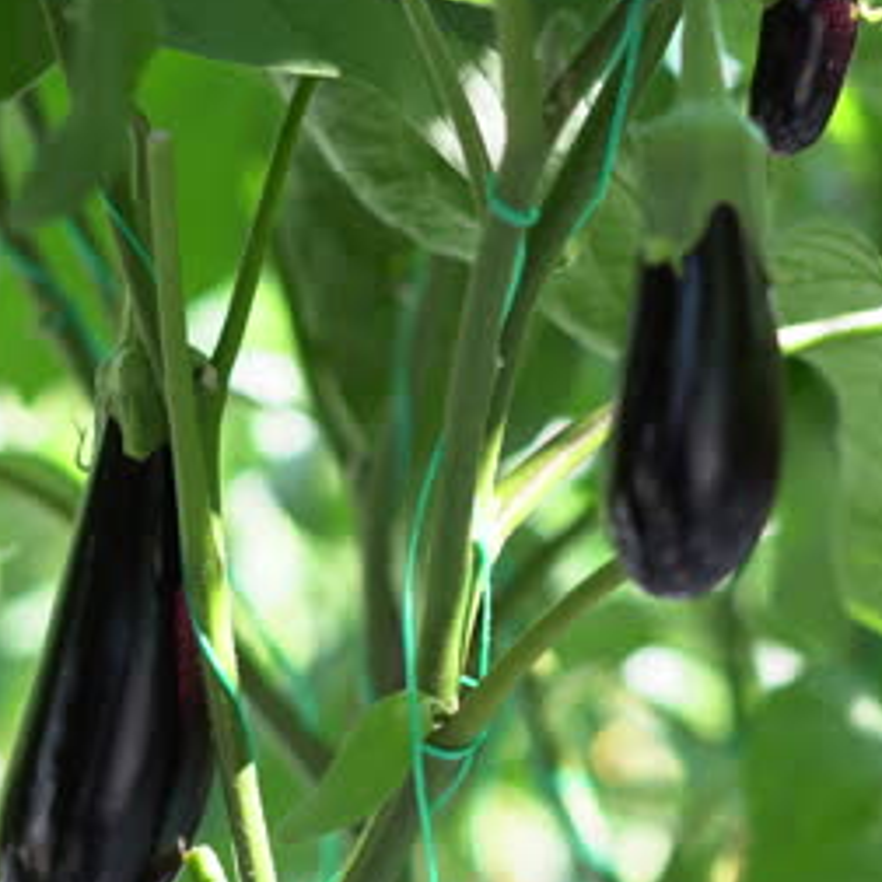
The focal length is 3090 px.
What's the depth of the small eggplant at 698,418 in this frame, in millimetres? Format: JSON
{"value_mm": 909}
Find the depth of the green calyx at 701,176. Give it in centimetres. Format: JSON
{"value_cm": 93.2}
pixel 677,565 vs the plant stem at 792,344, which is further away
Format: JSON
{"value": "plant stem at 792,344"}
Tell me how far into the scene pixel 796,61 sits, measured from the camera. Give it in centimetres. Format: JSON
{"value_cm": 105.5}
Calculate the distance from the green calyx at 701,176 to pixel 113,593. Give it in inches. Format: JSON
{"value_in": 10.8}
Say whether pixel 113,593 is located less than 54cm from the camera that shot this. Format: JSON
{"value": false}
